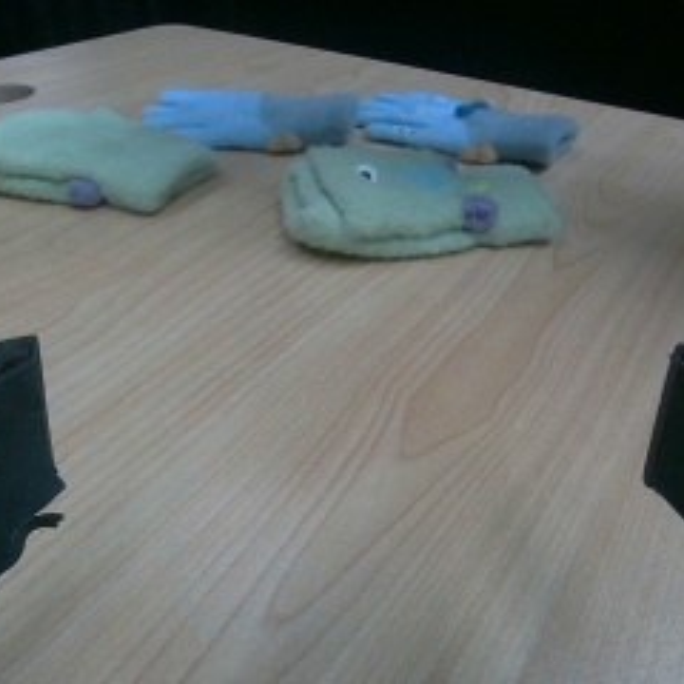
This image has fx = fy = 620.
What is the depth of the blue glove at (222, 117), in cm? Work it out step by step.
Physical span ≈ 12.9 cm
Edge pixels: (143, 114), (351, 124)
Apparent span = sqrt((351 - 143)^2 + (124 - 114)^2) = 208 px
Depth = focal length * physical span / apparent span = 620 * 12.9 / 208 = 38.5 cm
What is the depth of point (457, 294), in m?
0.237
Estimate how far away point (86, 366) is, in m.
0.199
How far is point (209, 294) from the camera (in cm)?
23.3
